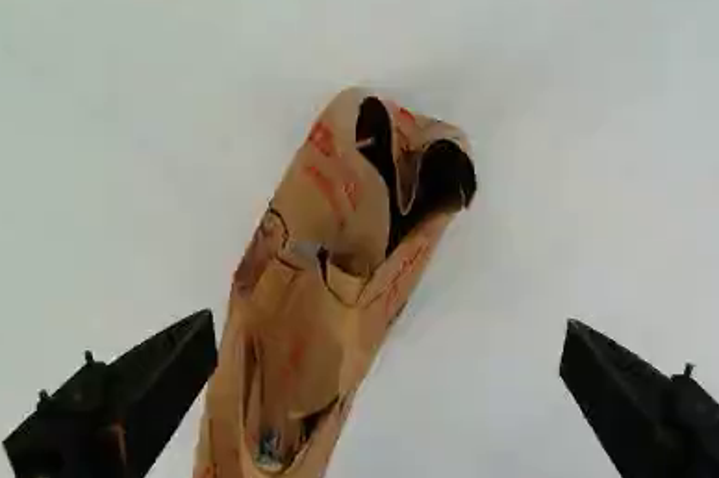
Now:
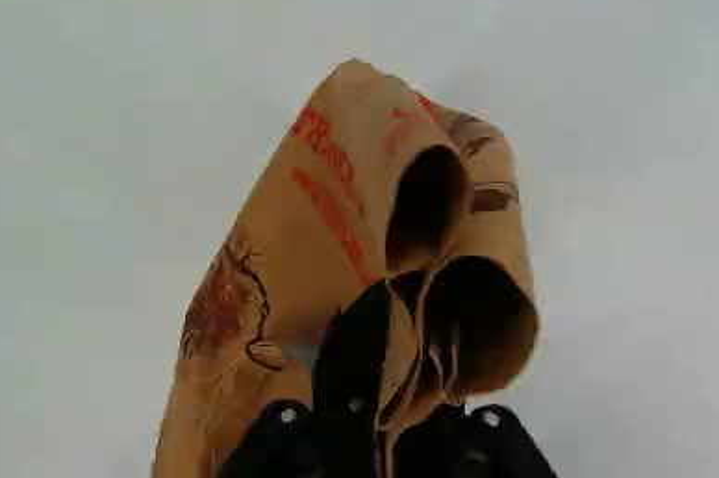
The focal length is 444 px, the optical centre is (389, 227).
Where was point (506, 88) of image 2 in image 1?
[559, 99]
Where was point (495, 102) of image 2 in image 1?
[542, 120]
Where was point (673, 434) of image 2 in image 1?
out of view
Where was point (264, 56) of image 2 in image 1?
[211, 53]
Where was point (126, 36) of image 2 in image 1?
[14, 24]
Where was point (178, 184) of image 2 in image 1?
[104, 230]
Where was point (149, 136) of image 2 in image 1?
[58, 165]
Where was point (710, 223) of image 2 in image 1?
out of view
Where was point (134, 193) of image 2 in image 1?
[46, 241]
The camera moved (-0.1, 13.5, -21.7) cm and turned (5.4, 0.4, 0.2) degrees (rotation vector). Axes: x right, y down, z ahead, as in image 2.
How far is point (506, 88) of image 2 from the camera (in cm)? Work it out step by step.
In image 1: (559, 99)
Lens distortion: small
With the camera's turn undone = (559, 99) rotated by (-5.4, -0.4, -0.2) degrees = (551, 143)
Shift in y = 143 − 88 = 55 px
Pixels from centre = 143 − 227 = -84 px
Depth = (focal length × move down − pixels from centre × move ahead) / shift = (444 × 13.5 − (-84) × (-21.7)) / 55 = (5994 − 1822.8) / 55 = 4171.2 / 55 = 75.8 cm
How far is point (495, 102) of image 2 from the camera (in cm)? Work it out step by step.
In image 1: (542, 120)
Lens distortion: small
With the camera's turn undone = (542, 120) rotated by (-5.4, -0.4, -0.2) degrees = (536, 163)
Shift in y = 163 − 102 = 61 px
Pixels from centre = 163 − 227 = -64 px
Depth = (focal length × move down − pixels from centre × move ahead) / shift = (444 × 13.5 − (-64) × (-21.7)) / 61 = (5994 − 1388.8) / 61 = 4605.2 / 61 = 75.5 cm
